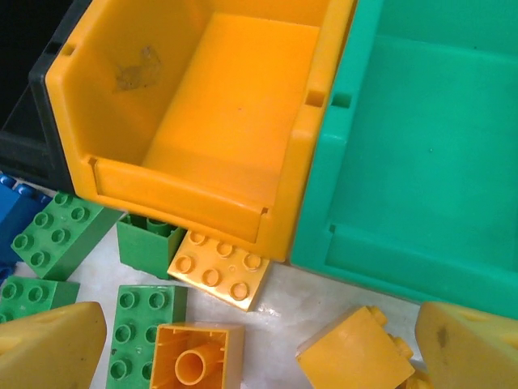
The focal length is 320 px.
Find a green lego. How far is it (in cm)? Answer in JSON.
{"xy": [150, 242], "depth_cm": 16.4}
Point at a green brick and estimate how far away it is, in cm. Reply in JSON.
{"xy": [63, 232], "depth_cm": 17.8}
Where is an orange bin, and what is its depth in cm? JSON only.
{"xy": [189, 103], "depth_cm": 21.7}
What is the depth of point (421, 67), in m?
0.206
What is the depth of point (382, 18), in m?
0.203
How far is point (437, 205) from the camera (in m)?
0.178
